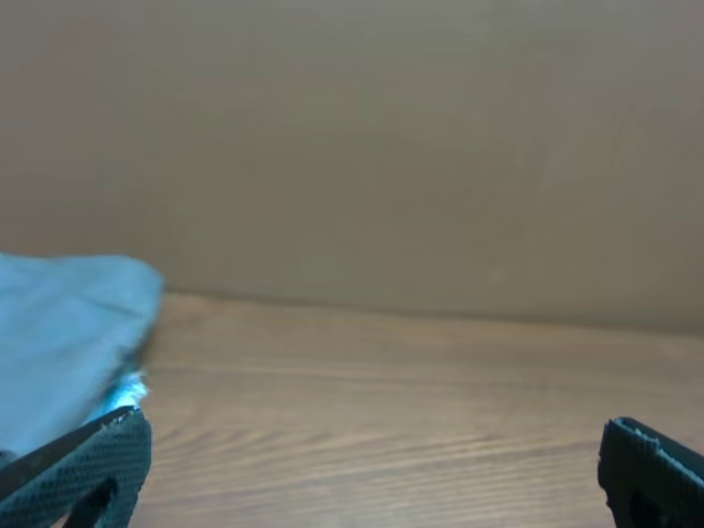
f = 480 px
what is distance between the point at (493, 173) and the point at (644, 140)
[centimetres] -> 22.1
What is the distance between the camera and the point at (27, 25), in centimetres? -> 50.2
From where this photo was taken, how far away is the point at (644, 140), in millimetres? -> 635
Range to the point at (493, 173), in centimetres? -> 63.3
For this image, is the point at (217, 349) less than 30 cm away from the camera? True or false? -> false
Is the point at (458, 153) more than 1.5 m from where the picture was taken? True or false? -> false
